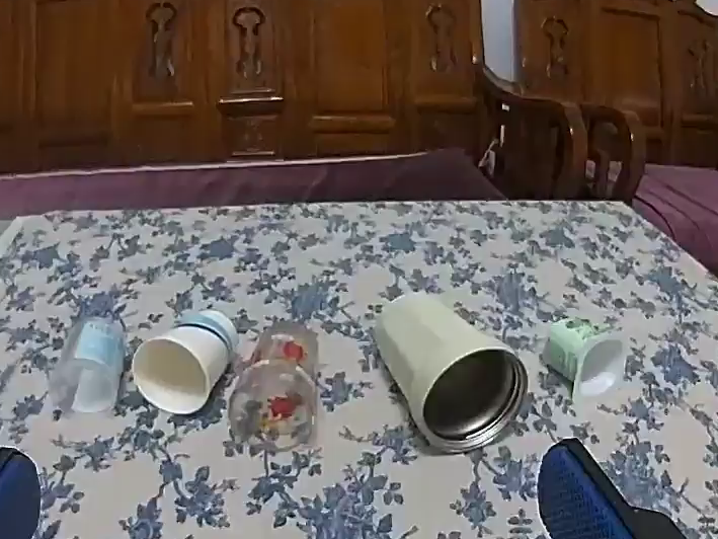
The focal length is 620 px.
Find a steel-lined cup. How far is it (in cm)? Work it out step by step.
Position in the image: (463, 383)
Opposite edges: (411, 415), (473, 328)
Span in pixels = √((473 - 411)² + (415 - 328)²) = 107 px
Real span ≈ 8.0 cm
Depth = focal length × real span / span in pixels = 620 × 8.0 / 107 = 46.4 cm
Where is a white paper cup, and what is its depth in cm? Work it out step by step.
Position in the image: (176, 370)
Opposite edges: (154, 406), (211, 310)
Span in pixels = √((211 - 154)² + (406 - 310)²) = 112 px
Real span ≈ 9.7 cm
Depth = focal length × real span / span in pixels = 620 × 9.7 / 112 = 53.7 cm
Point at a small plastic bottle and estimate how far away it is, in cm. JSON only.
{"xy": [86, 379], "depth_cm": 49.3}
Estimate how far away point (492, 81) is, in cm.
136.4
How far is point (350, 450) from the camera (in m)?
0.467
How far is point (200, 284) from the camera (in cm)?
71.2
